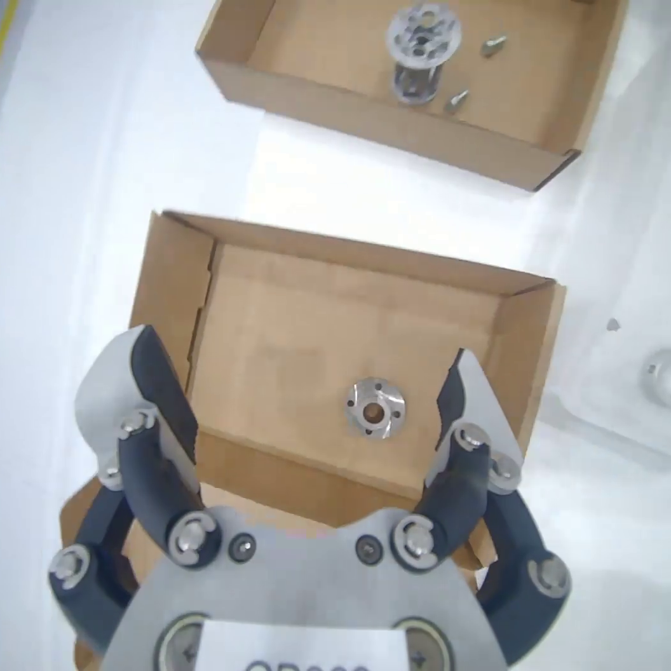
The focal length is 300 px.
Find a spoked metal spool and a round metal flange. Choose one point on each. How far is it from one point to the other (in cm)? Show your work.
Spoked metal spool: at (419, 37), depth ≈ 21.4 cm
Round metal flange: at (377, 409), depth ≈ 27.9 cm
Offset in the image plane ≈ 29.5 cm
Depth offset = 27.9 − 21.4 = 6.5 cm
Total distance = √(offset in the image plane² + depth offset²) = √(29.5² + 6.5²) = 30.2 cm
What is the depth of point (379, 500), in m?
0.259
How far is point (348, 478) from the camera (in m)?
0.282
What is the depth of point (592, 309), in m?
0.244
